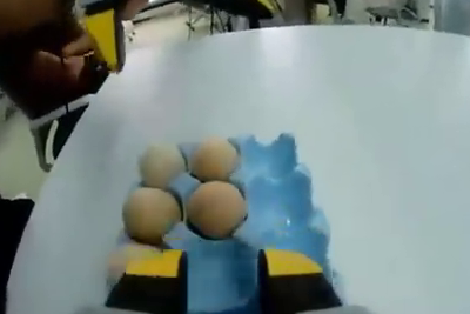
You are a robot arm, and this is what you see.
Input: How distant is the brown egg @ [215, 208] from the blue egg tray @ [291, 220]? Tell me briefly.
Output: Around 5.5 cm.
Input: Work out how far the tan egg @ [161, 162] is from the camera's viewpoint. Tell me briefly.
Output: 19.0 cm from the camera.
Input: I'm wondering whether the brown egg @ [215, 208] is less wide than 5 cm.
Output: Yes
